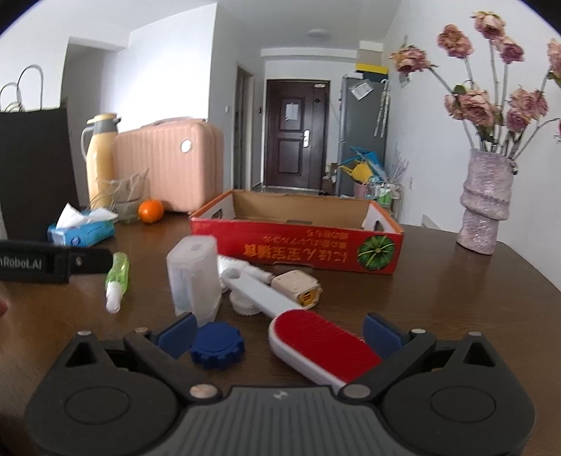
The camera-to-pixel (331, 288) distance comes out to 13.9 inches.
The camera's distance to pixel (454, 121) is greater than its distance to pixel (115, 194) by 16.3 inches.
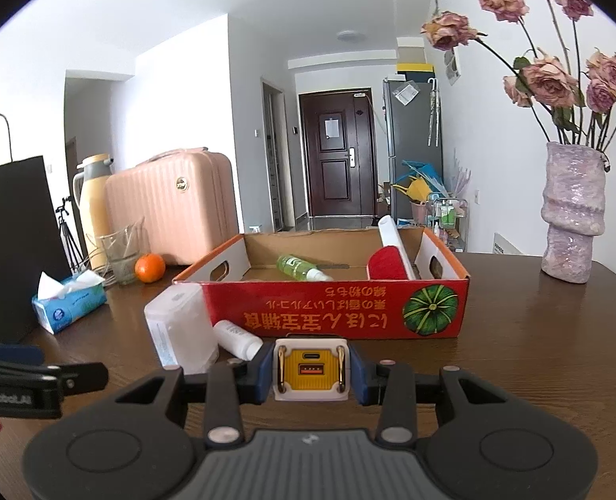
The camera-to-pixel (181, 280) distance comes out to 12.9 inches.
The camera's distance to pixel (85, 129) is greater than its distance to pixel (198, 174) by 102.7 inches.
